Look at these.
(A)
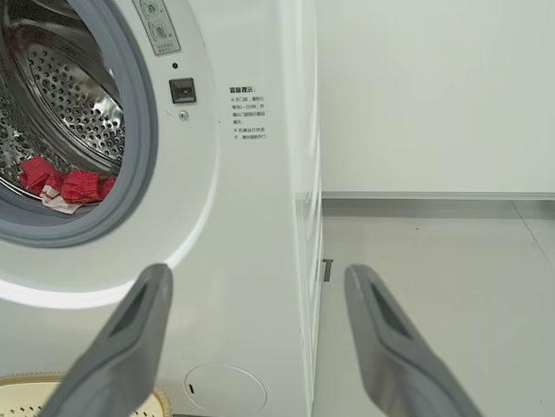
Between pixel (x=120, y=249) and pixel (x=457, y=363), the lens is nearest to pixel (x=120, y=249).
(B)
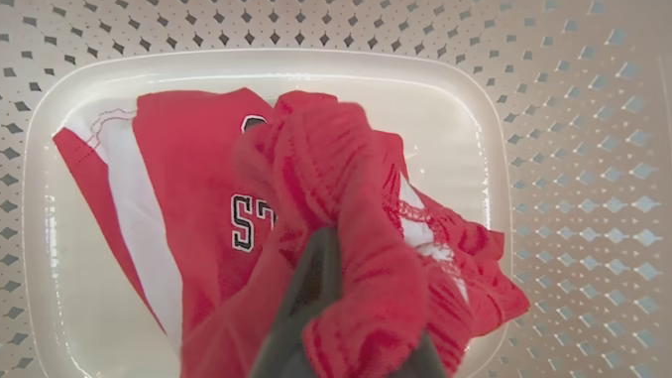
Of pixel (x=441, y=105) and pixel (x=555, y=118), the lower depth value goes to pixel (x=555, y=118).
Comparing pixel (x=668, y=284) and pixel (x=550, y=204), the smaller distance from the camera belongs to pixel (x=668, y=284).
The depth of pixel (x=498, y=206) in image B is 21.5 cm.
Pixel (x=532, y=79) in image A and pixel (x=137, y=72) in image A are 74.1 cm apart.
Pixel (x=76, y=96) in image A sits 72.2 cm from the camera.
